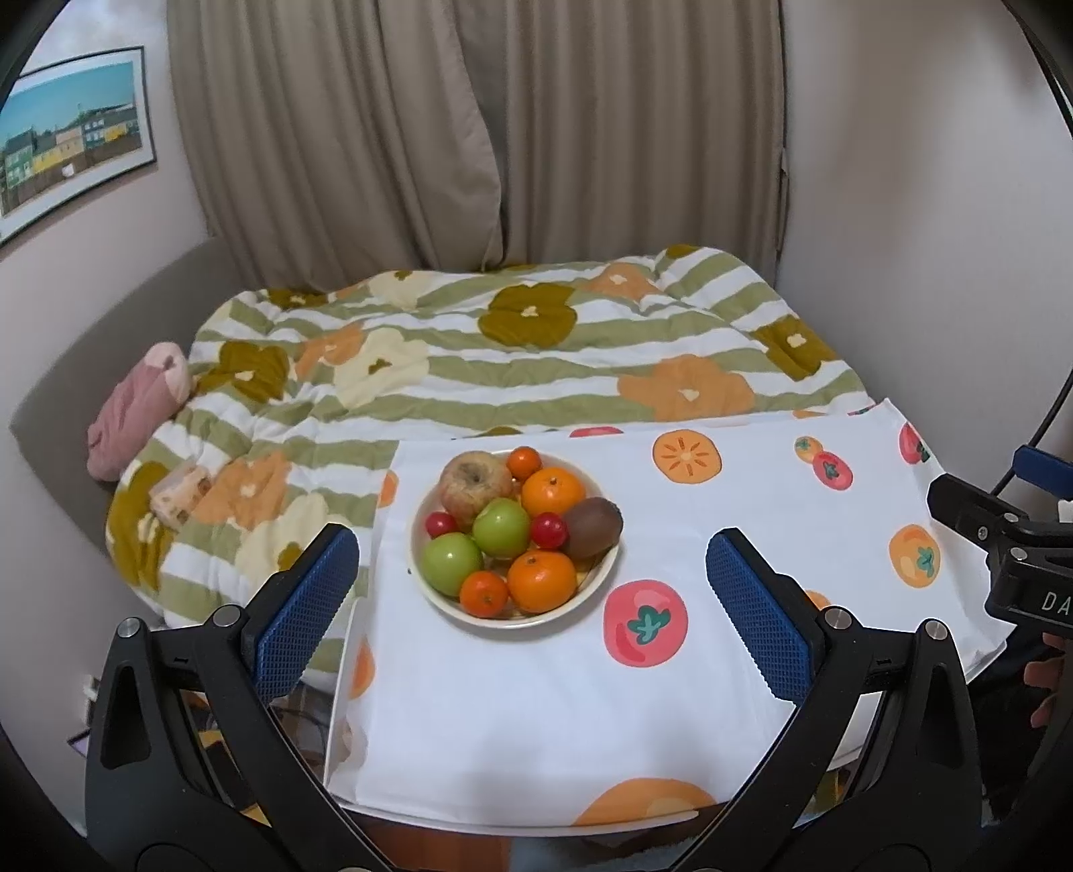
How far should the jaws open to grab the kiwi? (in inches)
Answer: 1.9 inches
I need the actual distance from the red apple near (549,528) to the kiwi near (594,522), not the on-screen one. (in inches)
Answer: 1.6 inches
